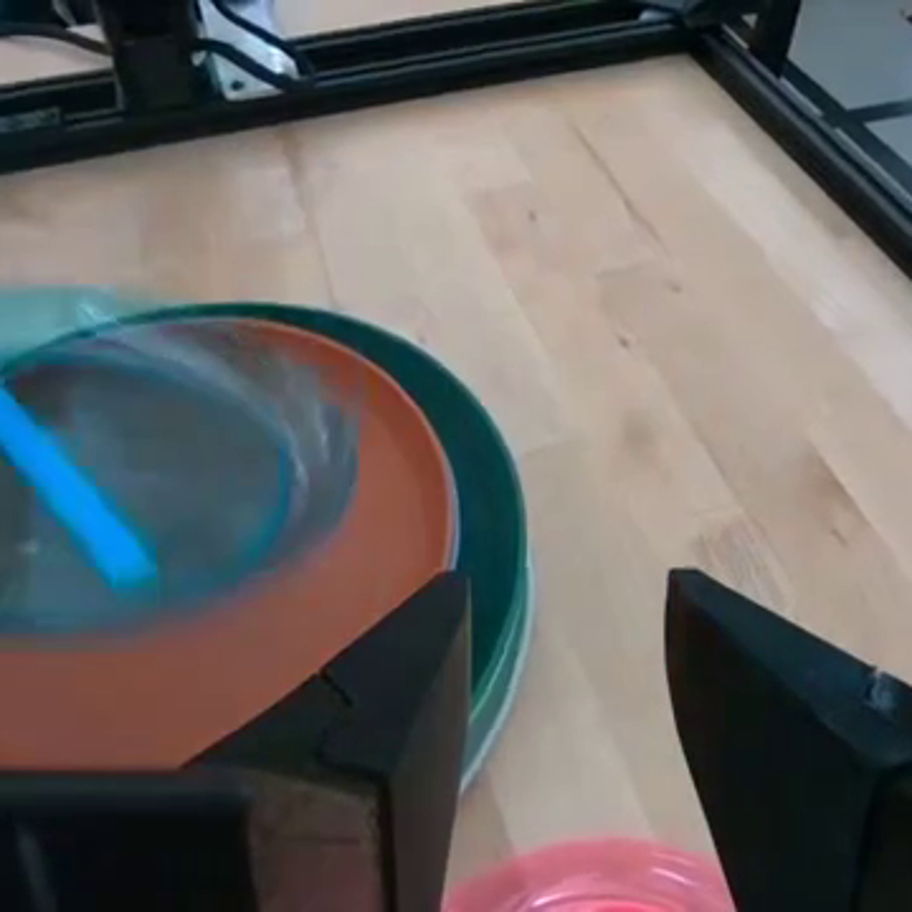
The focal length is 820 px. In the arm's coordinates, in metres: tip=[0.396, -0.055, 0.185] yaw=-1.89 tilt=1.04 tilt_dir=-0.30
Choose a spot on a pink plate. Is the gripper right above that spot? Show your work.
Pink plate: at (614, 875)
Spot straight below the gripper: (531, 908)
Offset right in the image ~ 0.027 m
Offset up in the image ~ 0.010 m
Image right, in the arm's axes = (cos(yaw), sin(yaw)) = (cos(-1.89), sin(-1.89)) = (-0.314, -0.949)
Image up, in the arm's axes = (-sin(yaw), cos(yaw)) = (0.949, -0.314)
Move = offset right * image right + offset up * image up = 0.027 * (-0.314, -0.949) + 0.010 * (0.949, -0.314) = (0.001, -0.029) m
Goal = tip + move = (0.396, -0.055) + (0.001, -0.029) = (0.397, -0.084) m
Distance to move = sqrt(0.001**2 + (-0.029)**2) = 0.029 m
Lined up (within 0.02 m)? 0.029 >= 0.02, so no
